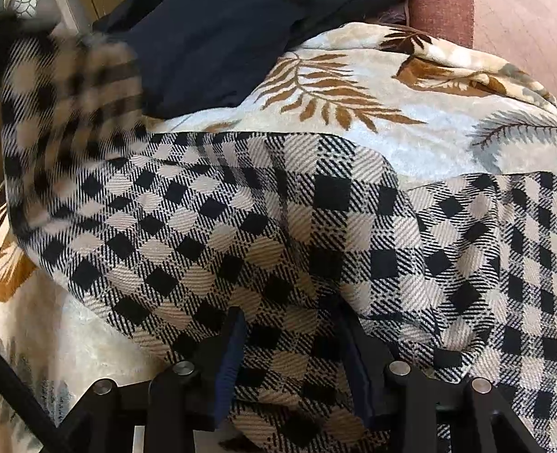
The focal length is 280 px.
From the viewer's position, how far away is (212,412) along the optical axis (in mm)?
59

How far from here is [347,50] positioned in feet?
0.889

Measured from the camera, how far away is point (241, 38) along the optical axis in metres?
0.229

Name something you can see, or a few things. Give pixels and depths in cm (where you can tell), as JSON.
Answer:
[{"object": "blanket", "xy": [387, 142], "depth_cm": 18.4}, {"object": "shirt", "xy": [295, 238]}]

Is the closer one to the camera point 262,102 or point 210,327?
point 210,327

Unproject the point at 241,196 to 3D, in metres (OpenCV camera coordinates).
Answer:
(-0.018, -0.015, 0.138)

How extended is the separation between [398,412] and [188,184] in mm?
143

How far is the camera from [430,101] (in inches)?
8.69

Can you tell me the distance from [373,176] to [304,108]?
0.459 feet

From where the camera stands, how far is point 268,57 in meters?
0.254

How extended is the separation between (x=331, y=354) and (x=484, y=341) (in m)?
0.067

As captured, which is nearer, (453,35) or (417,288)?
(417,288)

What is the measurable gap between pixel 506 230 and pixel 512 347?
6.4cm

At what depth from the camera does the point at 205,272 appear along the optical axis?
0.120 m

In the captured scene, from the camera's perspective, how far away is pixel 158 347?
9.6cm

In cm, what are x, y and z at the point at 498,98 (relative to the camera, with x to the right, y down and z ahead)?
(25.3, -15.5, 22.7)

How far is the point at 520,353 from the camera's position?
0.257 ft

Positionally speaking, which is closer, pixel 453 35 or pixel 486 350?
pixel 486 350
